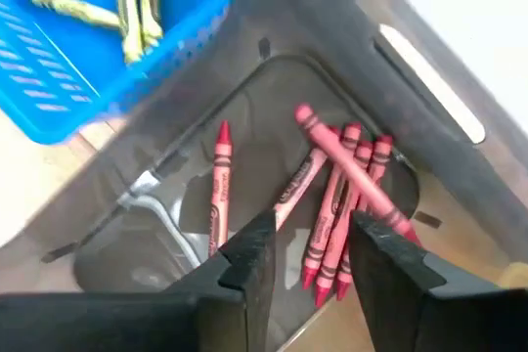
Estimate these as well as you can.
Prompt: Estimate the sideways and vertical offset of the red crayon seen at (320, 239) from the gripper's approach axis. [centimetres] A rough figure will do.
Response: right by 1 centimetre, down by 4 centimetres

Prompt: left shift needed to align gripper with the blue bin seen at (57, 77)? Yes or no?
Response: yes

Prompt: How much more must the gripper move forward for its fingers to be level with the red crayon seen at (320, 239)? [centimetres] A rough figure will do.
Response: 5 centimetres

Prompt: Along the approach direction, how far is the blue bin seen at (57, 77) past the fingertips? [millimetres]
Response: 55 millimetres

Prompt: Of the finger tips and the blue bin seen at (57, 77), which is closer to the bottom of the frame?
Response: the finger tips

